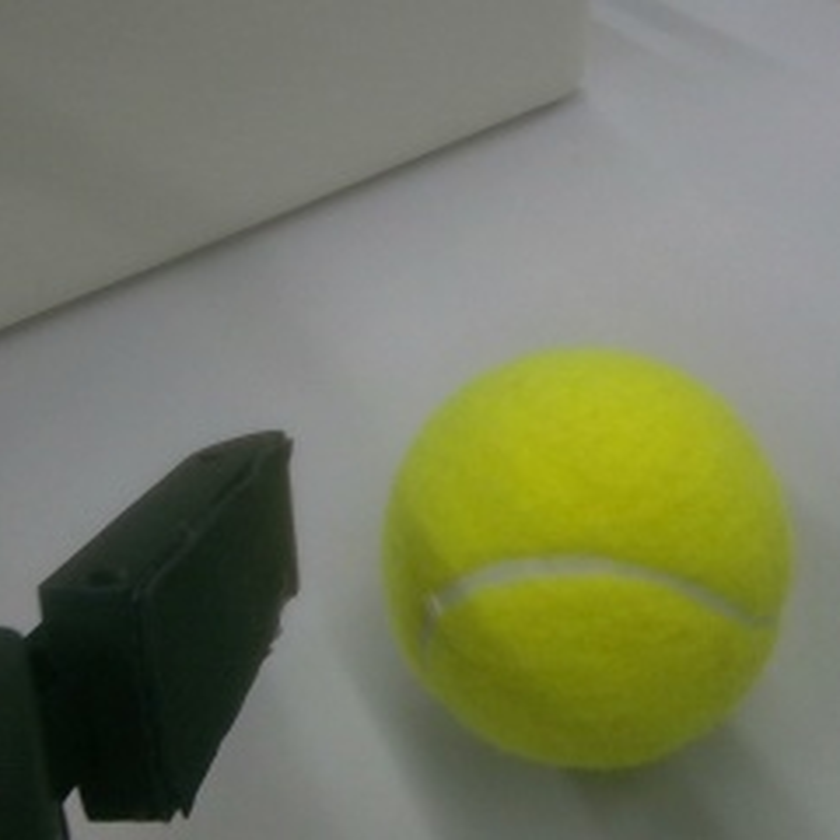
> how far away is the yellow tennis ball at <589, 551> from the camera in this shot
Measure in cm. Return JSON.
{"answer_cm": 9.9}
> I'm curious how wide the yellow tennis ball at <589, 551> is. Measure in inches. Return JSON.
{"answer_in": 2.4}
